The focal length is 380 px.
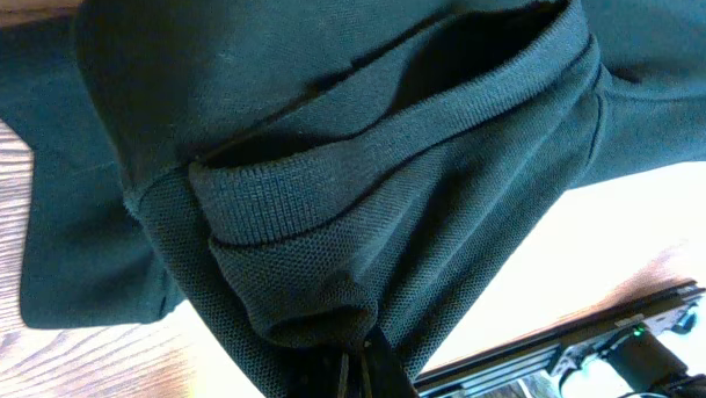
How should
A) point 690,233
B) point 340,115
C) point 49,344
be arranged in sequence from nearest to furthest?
point 340,115, point 49,344, point 690,233

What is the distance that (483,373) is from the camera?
16.32 inches

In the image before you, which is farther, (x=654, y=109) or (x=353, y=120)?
(x=654, y=109)

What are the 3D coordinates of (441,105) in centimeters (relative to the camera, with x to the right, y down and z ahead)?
(3.6, -3.8, 15.3)

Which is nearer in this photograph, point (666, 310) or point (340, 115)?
point (340, 115)

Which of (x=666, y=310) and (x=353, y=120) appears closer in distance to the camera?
(x=353, y=120)

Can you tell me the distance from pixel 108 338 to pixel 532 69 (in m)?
0.282

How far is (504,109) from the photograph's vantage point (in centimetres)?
16.9

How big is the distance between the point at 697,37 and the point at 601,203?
13.8cm

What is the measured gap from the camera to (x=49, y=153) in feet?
0.531

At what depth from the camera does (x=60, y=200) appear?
17.4cm

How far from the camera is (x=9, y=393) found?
9.20 inches

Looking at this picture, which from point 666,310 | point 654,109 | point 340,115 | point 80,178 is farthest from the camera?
point 666,310

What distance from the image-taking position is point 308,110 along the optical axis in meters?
0.144

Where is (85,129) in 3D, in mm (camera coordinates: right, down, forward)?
(-113, -29, 159)

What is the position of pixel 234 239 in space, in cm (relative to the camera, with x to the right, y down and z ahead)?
(-3.0, 1.0, 9.7)

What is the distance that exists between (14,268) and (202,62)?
0.497 ft

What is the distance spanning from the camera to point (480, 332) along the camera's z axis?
38.8 centimetres

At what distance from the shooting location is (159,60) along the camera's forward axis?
0.439 feet

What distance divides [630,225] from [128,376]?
0.454 meters

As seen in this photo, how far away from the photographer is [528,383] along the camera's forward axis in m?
0.465

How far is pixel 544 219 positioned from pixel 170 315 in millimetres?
290

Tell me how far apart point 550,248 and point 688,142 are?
0.425 feet
